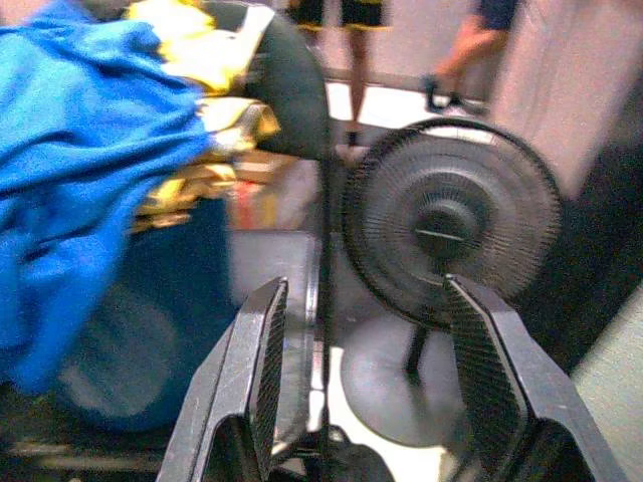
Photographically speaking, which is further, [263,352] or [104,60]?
[104,60]

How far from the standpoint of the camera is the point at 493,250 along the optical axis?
1.853ft

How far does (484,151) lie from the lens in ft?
1.78

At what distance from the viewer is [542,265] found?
1.729 ft

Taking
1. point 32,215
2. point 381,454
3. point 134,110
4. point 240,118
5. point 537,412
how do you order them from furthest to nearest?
point 381,454, point 240,118, point 134,110, point 32,215, point 537,412

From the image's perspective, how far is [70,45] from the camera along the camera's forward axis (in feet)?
1.06

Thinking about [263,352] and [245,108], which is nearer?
[263,352]

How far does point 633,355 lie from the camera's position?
33.2cm

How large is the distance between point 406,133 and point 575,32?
0.55m

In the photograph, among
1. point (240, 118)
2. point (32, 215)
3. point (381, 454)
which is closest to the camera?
point (32, 215)

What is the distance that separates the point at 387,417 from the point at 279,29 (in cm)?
71.4

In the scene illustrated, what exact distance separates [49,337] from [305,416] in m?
0.32

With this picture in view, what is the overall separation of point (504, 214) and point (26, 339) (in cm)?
52.9

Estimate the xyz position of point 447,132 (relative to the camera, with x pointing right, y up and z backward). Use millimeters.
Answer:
(175, 143, -557)

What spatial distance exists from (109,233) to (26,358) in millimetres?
102

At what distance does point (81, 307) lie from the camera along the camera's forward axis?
0.26 m

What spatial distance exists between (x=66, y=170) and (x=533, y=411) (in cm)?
26.9

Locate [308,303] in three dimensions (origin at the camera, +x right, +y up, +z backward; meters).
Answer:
(-0.014, -0.095, -0.584)

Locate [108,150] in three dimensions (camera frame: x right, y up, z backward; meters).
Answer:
(-0.131, 0.054, -0.256)

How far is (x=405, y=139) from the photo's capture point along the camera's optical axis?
23.02 inches

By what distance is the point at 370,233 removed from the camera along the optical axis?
2.114 feet

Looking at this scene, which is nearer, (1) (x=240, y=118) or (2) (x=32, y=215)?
(2) (x=32, y=215)

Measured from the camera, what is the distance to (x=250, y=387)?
0.07 metres
